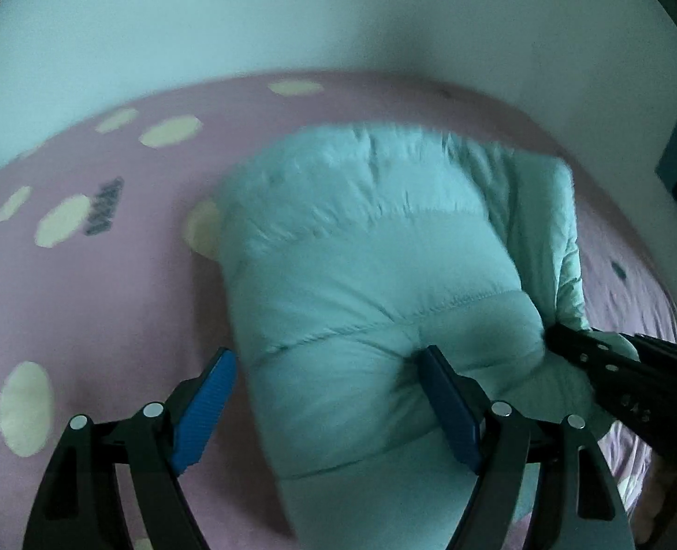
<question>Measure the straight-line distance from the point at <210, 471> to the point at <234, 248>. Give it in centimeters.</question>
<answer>13.4 centimeters</answer>
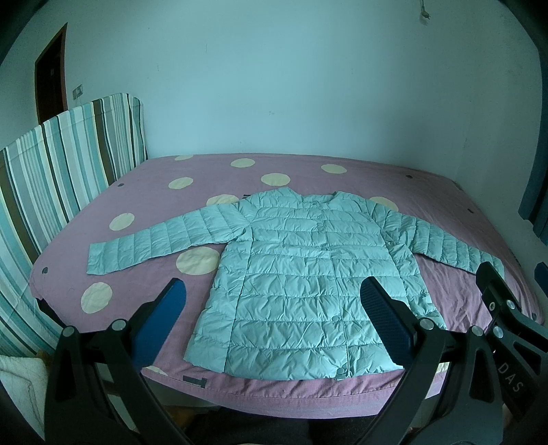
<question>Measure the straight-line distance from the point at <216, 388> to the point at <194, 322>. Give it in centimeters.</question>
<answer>11.8 centimeters</answer>
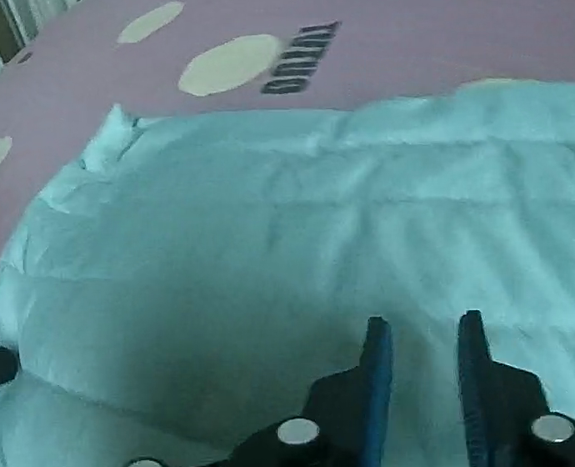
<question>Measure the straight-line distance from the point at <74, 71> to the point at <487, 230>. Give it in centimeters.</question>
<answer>59.4 centimeters</answer>
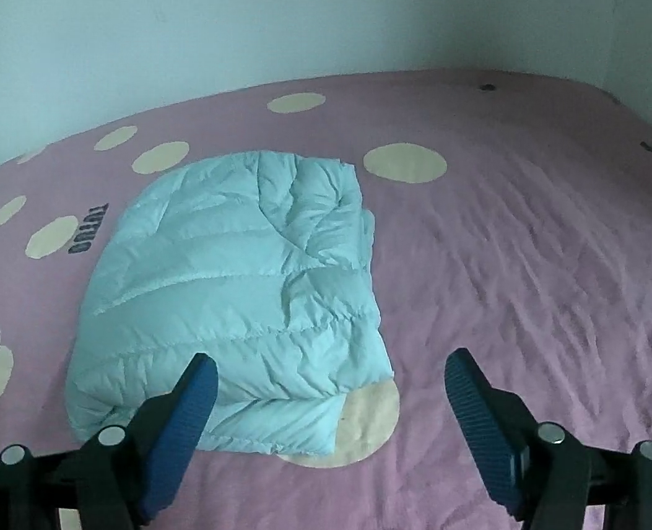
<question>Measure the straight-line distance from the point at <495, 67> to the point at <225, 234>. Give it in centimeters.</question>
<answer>70.3 centimeters</answer>
